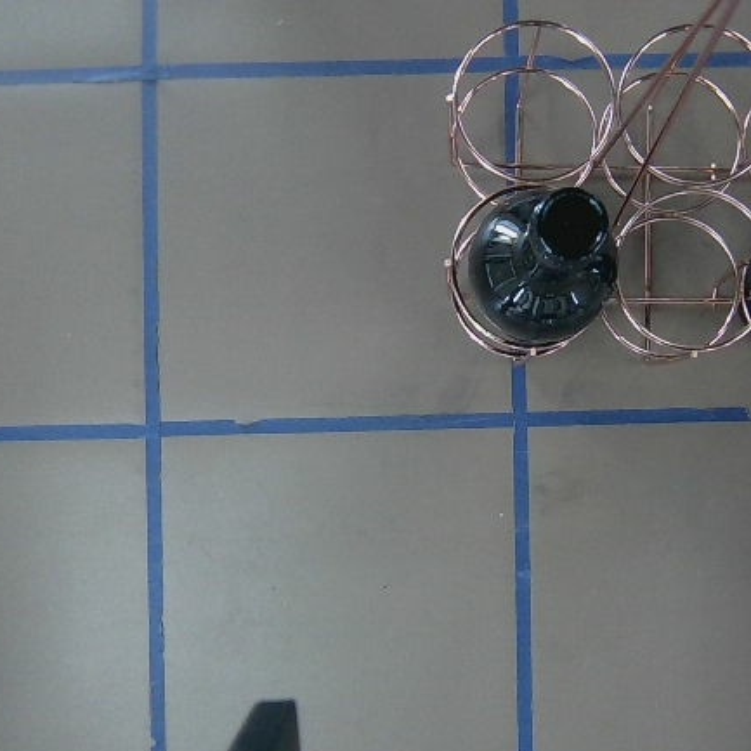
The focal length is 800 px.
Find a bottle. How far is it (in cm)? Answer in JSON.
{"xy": [566, 264], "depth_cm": 29.1}
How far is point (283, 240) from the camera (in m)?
0.534
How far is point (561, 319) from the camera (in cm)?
37.4
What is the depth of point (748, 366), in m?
0.538
